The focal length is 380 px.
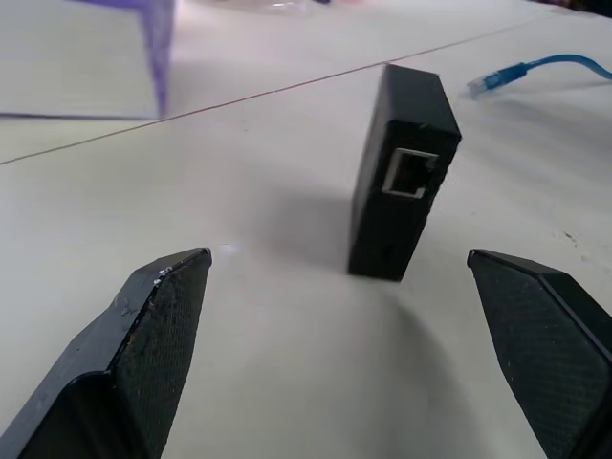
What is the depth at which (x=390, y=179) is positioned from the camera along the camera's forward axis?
10.7 cm

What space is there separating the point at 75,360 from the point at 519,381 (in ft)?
0.272

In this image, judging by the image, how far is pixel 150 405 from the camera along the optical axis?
65 millimetres

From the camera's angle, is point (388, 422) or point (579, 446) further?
point (388, 422)

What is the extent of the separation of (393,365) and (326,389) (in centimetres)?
2.2

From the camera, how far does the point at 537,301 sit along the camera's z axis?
0.073 m

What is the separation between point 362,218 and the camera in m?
0.115

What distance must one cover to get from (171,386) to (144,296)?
0.066ft

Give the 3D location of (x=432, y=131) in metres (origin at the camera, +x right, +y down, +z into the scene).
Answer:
(0.033, -0.026, 0.098)

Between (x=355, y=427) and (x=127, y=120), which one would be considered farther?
(x=127, y=120)

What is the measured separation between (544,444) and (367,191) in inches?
2.83

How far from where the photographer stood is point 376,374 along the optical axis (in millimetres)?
105

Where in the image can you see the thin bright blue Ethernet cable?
(514, 73)

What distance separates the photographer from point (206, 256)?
3.77 inches

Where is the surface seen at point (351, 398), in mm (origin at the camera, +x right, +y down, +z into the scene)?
(12, 44, 99)

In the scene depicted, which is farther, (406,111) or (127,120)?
(127,120)

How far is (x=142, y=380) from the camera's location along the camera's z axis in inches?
2.46

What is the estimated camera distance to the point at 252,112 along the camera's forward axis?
0.214 metres
